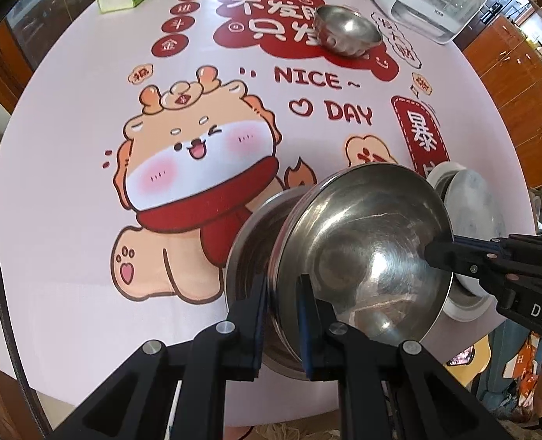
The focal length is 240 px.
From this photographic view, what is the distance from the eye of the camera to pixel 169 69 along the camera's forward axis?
0.247 meters

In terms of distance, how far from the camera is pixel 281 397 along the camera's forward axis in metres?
0.185

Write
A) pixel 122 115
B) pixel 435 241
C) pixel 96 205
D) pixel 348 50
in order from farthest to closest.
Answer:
1. pixel 348 50
2. pixel 122 115
3. pixel 96 205
4. pixel 435 241

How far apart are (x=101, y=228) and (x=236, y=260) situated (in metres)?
0.149

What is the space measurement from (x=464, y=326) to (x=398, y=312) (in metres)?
0.236

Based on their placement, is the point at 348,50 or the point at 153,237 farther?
the point at 348,50

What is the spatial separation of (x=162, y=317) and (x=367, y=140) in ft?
0.974

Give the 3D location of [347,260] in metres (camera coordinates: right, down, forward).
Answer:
(0.046, 0.025, 0.139)

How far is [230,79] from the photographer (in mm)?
255

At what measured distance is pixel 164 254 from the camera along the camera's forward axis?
0.655 ft

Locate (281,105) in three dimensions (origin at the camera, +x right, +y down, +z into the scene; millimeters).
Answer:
(11, -134, 257)

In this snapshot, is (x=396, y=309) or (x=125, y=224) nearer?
(x=396, y=309)

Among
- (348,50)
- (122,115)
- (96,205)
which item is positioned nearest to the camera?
(96,205)

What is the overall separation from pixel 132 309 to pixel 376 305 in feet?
0.664

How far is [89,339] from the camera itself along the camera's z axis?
16.4 cm

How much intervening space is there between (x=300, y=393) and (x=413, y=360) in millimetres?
184

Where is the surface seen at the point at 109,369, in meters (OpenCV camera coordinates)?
(-0.161, 0.146, 0.161)

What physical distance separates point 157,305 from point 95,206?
0.386 ft

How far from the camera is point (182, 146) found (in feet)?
0.739

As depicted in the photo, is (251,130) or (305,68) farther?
(305,68)

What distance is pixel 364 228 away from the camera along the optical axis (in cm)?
13.6

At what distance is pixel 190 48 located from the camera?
0.855 feet

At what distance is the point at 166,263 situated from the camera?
0.651 ft
